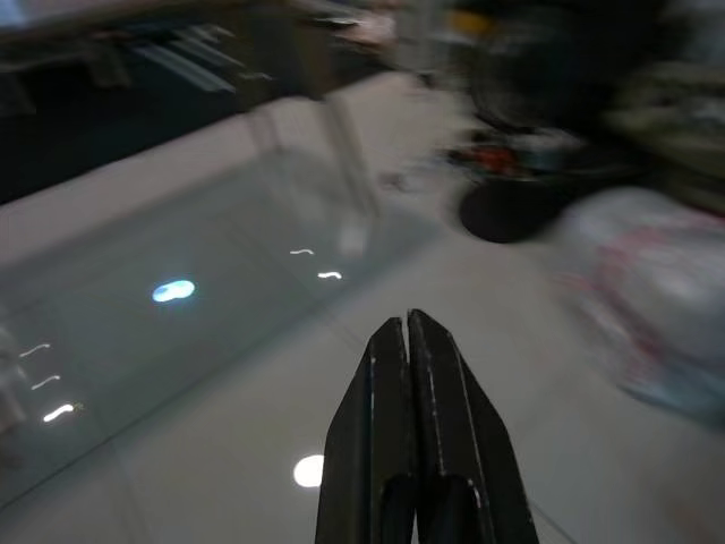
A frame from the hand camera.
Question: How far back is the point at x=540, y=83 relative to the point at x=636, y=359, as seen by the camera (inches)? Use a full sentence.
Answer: Taking the point at x=636, y=359 as the reference, the point at x=540, y=83 is farther away by 5.9 inches.

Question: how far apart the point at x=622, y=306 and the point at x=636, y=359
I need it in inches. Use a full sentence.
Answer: The point at x=622, y=306 and the point at x=636, y=359 are 4.3 inches apart.

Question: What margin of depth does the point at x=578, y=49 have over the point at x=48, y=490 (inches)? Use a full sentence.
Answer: Along the optical axis, the point at x=578, y=49 is offset behind the point at x=48, y=490 by 6.4 inches.

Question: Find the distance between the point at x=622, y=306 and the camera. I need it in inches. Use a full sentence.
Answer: The point at x=622, y=306 has a depth from the camera of 36.0 inches.

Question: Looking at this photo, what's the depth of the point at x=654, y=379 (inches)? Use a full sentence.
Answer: The distance between the lens and the point at x=654, y=379 is 35.0 inches.

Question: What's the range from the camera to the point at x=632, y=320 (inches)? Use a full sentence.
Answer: The estimated depth of the point at x=632, y=320 from the camera is 35.8 inches.

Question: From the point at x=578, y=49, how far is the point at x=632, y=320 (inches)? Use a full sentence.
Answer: Going straight from the point at x=578, y=49 to the point at x=632, y=320 covers 23.6 inches.

